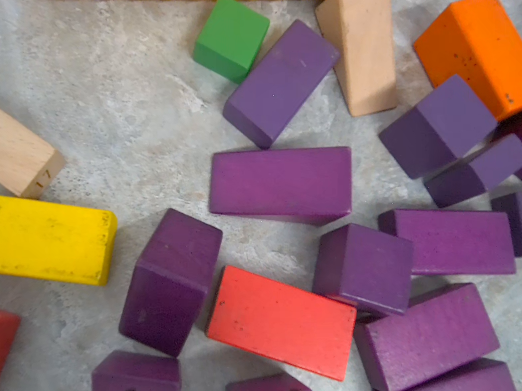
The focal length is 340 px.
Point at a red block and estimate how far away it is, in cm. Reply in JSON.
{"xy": [272, 320], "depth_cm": 14.0}
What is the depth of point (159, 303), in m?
0.131
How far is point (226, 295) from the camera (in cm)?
14.0
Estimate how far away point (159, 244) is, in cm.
13.5
